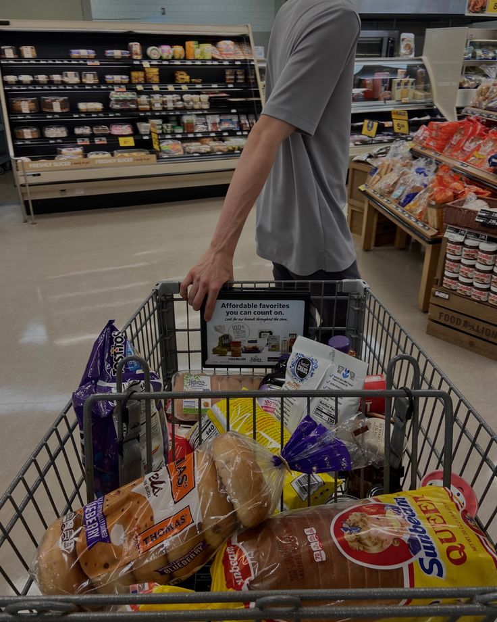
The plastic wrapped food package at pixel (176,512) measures 11.2 cm across.
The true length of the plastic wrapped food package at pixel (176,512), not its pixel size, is 36.0 cm.
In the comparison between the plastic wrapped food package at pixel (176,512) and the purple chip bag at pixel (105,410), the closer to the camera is the plastic wrapped food package.
